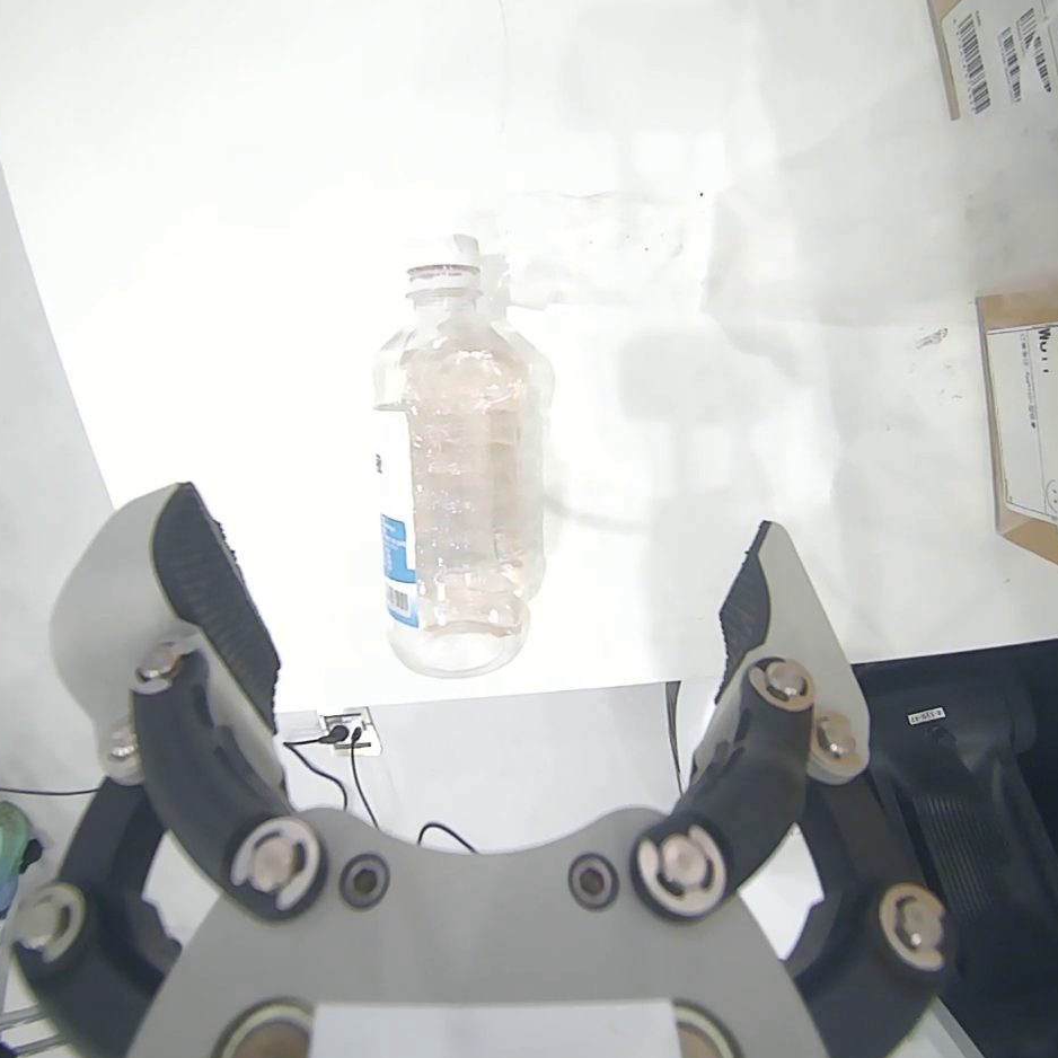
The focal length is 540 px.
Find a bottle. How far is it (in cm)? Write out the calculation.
Location: (453, 390)
Endpoints: (377, 458), (521, 454)
Apparent span = √((521 - 377)² + (458 - 454)²) = 144 px
Physical span ≈ 6.3 cm
Distance from the camera = focal length · physical span / apparent span = 540 · 6.3 / 144 = 23.6 cm
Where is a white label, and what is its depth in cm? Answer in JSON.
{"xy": [1020, 43], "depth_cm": 14.8}
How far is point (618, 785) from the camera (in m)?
0.99
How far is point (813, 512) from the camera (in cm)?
24.8
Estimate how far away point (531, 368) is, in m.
0.26
